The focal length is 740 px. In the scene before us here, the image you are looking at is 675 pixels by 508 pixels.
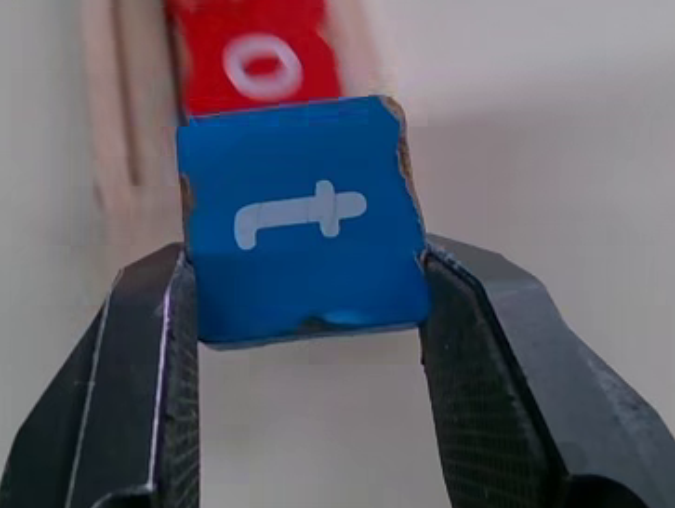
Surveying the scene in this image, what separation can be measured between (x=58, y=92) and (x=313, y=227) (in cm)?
7.7

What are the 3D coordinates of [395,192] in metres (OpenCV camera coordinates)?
(0.008, -0.008, 0.100)

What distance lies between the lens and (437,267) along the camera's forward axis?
0.304ft

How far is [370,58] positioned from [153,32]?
4.6cm

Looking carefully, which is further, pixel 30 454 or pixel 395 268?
pixel 395 268

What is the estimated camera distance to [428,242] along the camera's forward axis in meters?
0.099

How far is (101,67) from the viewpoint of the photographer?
144 mm

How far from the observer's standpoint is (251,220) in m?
0.099

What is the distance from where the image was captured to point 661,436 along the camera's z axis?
0.213ft

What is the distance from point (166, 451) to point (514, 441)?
3.0 cm

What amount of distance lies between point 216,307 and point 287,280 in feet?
0.033

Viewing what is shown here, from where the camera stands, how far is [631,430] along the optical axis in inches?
2.55

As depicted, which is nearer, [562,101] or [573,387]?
[573,387]

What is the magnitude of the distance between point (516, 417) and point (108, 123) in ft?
0.339

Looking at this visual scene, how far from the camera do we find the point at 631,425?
0.214 feet

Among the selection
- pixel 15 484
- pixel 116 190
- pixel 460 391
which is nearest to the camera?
pixel 15 484

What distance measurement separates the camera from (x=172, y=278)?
0.085 metres

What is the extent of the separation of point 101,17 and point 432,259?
0.095 metres

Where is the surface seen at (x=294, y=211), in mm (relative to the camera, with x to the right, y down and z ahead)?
(-6, -6, 99)

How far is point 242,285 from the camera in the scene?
0.318ft

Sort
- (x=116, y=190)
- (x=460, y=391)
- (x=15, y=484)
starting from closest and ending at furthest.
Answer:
(x=15, y=484) < (x=460, y=391) < (x=116, y=190)

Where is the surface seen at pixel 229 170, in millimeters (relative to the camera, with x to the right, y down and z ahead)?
(-15, -12, 101)
